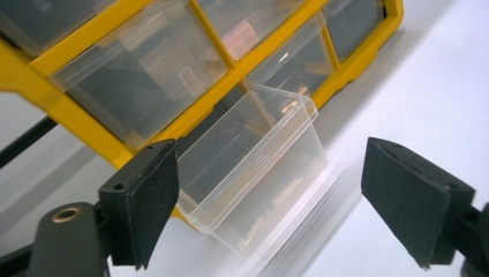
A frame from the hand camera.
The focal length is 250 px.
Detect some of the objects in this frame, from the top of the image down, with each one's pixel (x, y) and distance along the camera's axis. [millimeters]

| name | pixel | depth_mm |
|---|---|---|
| clear plastic drawer | [350, 22] | 315 |
| clear plastic drawer | [240, 24] | 234 |
| clear plastic drawer | [36, 25] | 160 |
| yellow storage organizer | [241, 47] | 241 |
| clear plastic drawer | [302, 65] | 290 |
| clear plastic drawer | [142, 76] | 200 |
| clear plastic drawer | [248, 182] | 164 |

